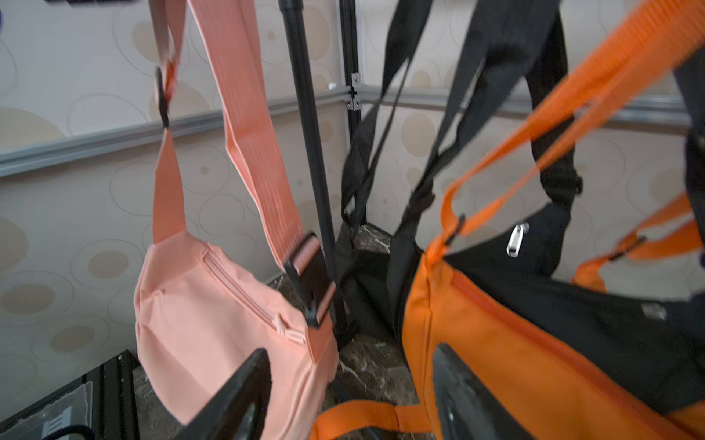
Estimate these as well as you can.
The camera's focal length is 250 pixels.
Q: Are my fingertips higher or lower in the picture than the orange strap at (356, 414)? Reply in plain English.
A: The fingertips are higher in the picture.
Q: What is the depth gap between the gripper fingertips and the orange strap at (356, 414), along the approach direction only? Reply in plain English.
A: The approach depth from the fingertips to the orange strap at (356, 414) is about 0.166 m.
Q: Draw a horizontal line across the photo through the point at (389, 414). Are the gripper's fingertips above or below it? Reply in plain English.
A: In the photo, the gripper's fingertips are above the point at (389, 414).
